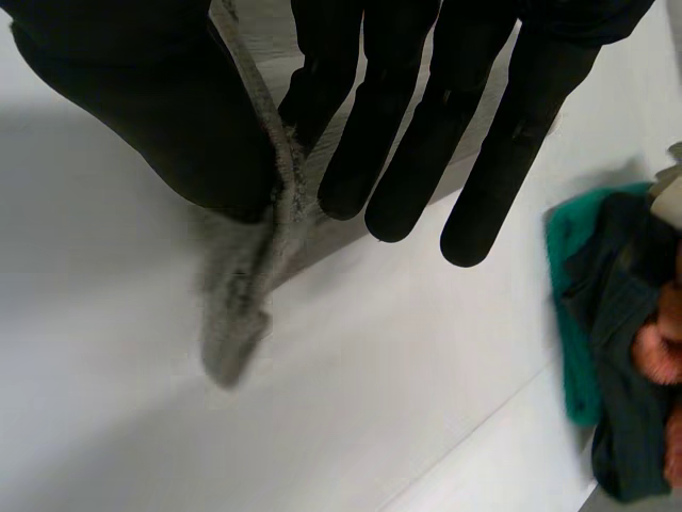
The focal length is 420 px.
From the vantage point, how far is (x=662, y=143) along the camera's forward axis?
49.9 centimetres

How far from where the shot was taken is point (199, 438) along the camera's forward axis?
18.8 centimetres

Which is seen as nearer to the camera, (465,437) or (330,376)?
(330,376)

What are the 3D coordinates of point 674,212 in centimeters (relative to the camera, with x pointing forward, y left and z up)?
(28.2, -22.8, 2.7)

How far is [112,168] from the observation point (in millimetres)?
175

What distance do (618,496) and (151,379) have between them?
34.5 cm

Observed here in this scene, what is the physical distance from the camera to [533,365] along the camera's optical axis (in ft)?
1.04

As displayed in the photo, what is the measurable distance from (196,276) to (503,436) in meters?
0.24

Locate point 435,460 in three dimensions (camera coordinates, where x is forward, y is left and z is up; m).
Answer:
(0.258, -0.061, -0.128)

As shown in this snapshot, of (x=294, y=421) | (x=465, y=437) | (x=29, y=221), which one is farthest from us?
(x=465, y=437)

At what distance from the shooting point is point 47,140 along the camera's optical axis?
161mm

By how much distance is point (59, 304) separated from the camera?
6.53 inches

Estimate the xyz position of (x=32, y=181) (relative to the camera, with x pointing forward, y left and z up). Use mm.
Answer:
(160, 117, 27)

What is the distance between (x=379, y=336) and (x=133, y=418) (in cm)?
13.1

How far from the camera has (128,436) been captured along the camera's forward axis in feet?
0.57

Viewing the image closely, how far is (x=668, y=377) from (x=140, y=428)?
13.01 inches

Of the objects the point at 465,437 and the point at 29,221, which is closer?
the point at 29,221

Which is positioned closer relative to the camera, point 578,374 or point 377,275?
point 377,275

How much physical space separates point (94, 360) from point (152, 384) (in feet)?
0.08

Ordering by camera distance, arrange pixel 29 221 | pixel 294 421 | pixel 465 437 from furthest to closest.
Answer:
pixel 465 437, pixel 294 421, pixel 29 221

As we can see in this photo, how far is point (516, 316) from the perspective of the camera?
311 millimetres

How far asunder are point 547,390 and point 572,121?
23.7 centimetres

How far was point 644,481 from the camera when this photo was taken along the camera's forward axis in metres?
0.30
